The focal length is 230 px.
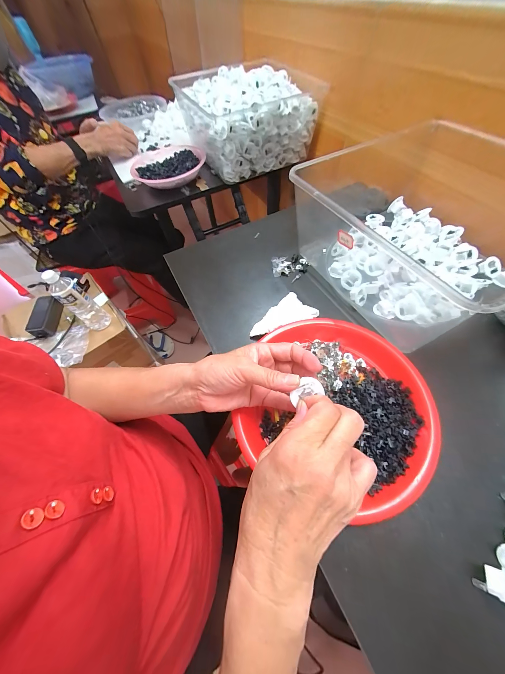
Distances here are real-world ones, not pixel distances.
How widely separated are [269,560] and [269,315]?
280 millimetres

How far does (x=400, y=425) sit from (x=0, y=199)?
113.7 centimetres

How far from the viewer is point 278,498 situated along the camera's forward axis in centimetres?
15.6

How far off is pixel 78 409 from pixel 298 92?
79.3cm

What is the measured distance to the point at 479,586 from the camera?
0.21m

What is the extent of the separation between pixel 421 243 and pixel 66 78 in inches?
56.83

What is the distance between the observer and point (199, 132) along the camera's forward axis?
2.133 ft

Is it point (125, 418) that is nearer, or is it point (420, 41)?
point (125, 418)

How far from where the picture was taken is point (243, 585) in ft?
0.49

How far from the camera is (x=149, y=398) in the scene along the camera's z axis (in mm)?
270

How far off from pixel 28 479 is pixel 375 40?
2.452 feet

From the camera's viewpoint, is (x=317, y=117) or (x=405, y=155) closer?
(x=405, y=155)

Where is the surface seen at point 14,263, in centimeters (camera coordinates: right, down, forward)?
(-107.8, -33.4, 106.4)

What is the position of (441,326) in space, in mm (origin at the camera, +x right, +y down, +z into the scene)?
(253, -14, 315)

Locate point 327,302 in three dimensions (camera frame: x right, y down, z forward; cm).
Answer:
(12.8, -5.9, 40.1)

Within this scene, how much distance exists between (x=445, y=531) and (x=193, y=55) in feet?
4.07

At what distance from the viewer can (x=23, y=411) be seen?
204mm

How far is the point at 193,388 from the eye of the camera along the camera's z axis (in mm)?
245

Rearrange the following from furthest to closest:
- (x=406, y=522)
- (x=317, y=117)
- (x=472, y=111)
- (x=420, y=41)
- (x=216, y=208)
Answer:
1. (x=216, y=208)
2. (x=317, y=117)
3. (x=472, y=111)
4. (x=420, y=41)
5. (x=406, y=522)

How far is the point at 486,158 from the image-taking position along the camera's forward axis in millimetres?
346

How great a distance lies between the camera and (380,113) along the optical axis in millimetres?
481

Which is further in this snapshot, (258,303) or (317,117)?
(317,117)

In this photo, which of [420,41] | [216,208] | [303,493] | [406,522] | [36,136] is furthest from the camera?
[216,208]
